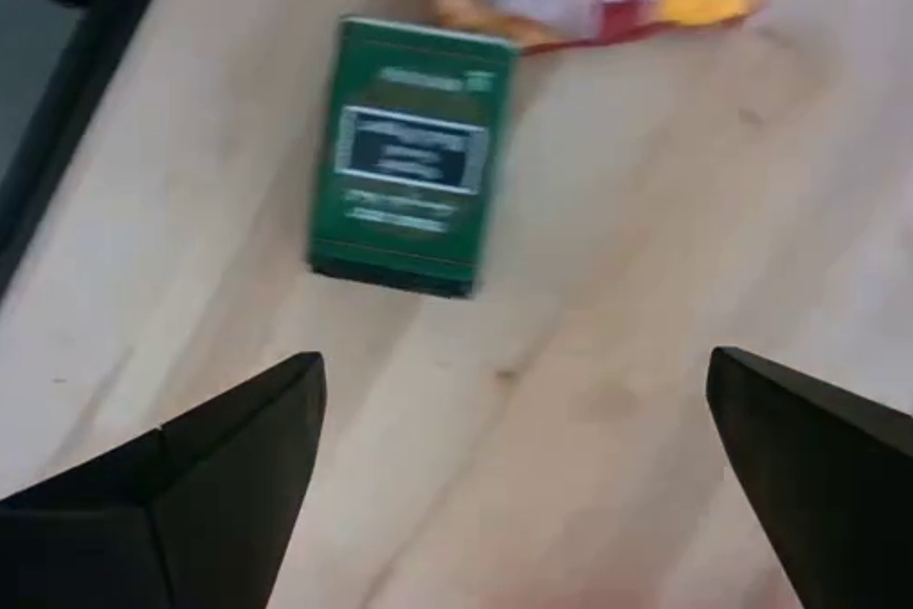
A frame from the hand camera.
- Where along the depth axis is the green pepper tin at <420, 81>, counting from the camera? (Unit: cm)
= 18
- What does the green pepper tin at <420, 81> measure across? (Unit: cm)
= 6
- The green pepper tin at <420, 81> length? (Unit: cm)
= 8
